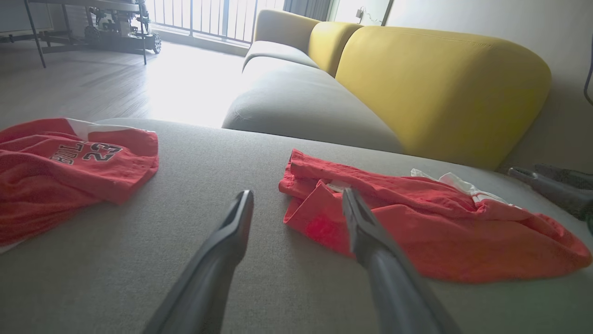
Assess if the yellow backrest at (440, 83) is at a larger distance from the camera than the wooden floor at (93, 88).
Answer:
No
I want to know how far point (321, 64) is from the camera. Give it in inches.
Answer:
71.5
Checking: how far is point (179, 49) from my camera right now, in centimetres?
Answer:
276.0
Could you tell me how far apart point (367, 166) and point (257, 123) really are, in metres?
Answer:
0.343
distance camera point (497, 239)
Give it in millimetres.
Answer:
269
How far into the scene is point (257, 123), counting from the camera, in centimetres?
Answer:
63.1
